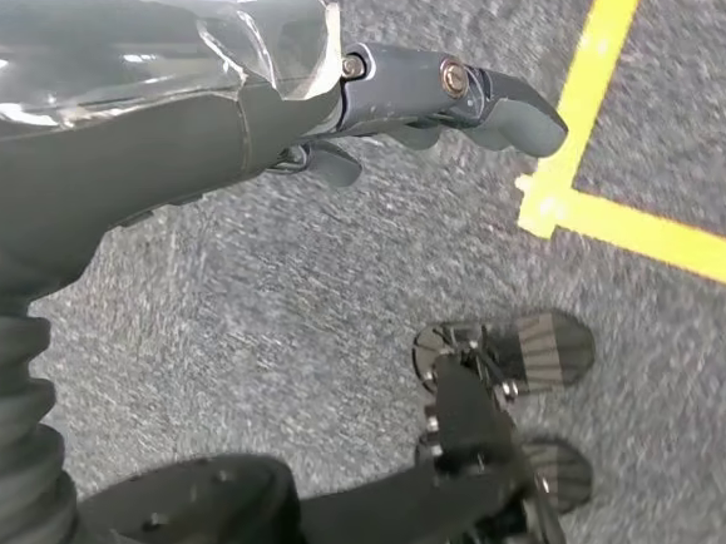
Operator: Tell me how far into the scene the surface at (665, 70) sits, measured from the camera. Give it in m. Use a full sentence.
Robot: Relative to the camera, the surface at (665, 70) sits at a depth of 0.153 m.
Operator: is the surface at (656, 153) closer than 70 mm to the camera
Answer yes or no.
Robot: no
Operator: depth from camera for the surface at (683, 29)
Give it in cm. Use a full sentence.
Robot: Along the camera's viewing axis, the surface at (683, 29) is 14.8 cm out.
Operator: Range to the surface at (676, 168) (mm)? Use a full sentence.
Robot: In camera coordinates, the surface at (676, 168) has a depth of 157 mm.
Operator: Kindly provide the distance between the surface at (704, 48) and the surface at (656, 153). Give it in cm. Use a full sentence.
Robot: A straight line from the surface at (704, 48) to the surface at (656, 153) would be 3.2 cm long.
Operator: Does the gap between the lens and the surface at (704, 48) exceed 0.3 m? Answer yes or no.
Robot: no
